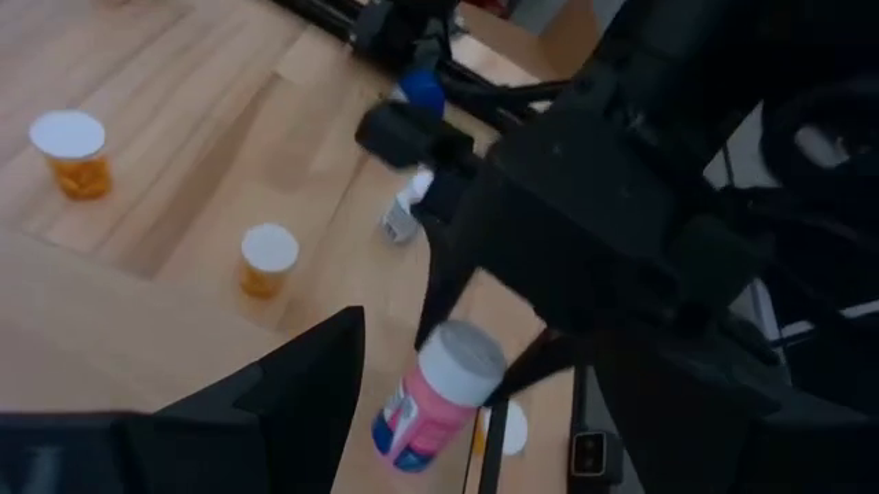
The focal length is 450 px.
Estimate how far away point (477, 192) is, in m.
0.117
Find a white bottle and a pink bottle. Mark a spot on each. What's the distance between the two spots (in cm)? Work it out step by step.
White bottle: at (401, 225), depth: about 48.5 cm
Pink bottle: at (453, 379), depth: about 20.0 cm
Offset across the image: about 9.9 cm
Depth offset = 48.5 - 20.0 = 28.5 cm
Distance = sqrt(offset across the image^2 + depth offset^2) = sqrt(9.9^2 + 28.5^2) = 30.2 cm
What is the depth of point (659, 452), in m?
0.078
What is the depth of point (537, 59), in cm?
171.3
